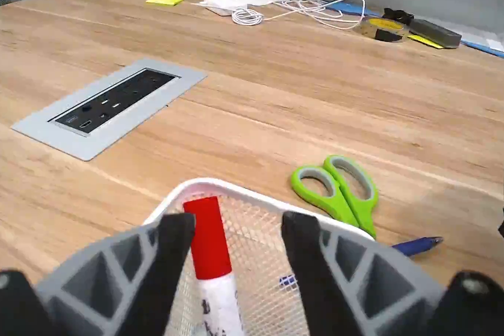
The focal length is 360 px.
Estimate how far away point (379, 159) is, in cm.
39.0
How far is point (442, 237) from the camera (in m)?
0.296
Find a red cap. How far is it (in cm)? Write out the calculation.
Position in the image: (210, 241)
Edges: (199, 199), (215, 278)
Apparent size = √((215 - 199)² + (278 - 199)²) = 81 px
Real size ≈ 3.6 cm
Distance from the camera = focal length · real size / apparent size = 360 · 3.6 / 81 = 16.0 cm
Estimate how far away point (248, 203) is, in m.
0.166
